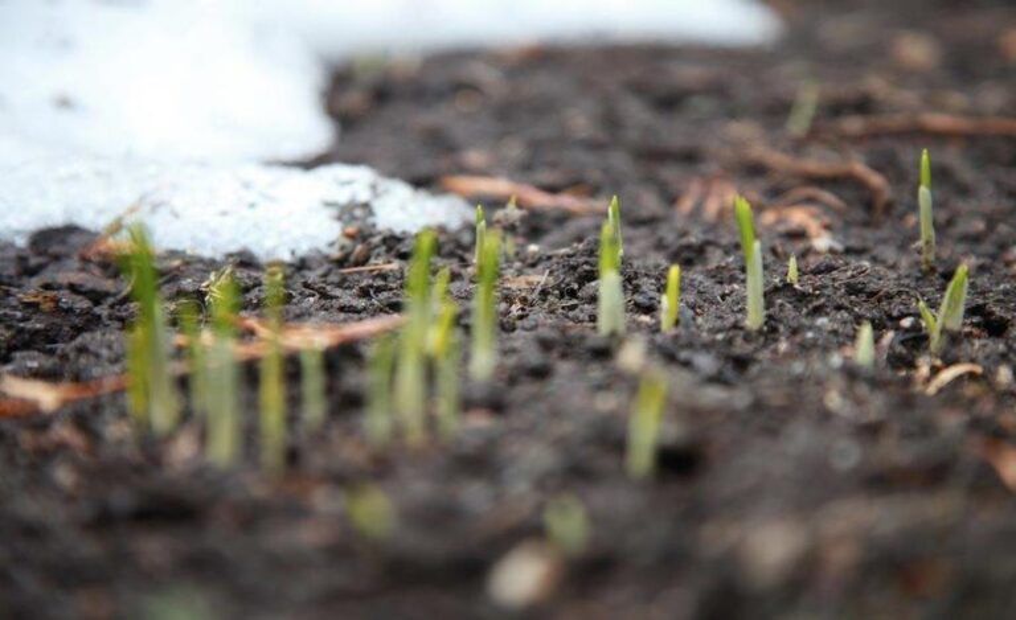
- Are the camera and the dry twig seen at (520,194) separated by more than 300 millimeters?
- Yes
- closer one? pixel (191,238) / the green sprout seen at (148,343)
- The green sprout seen at (148,343)
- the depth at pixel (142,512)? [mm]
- Roughly 371 millimeters
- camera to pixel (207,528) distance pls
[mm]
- Roughly 366 millimeters
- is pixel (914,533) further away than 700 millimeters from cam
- No
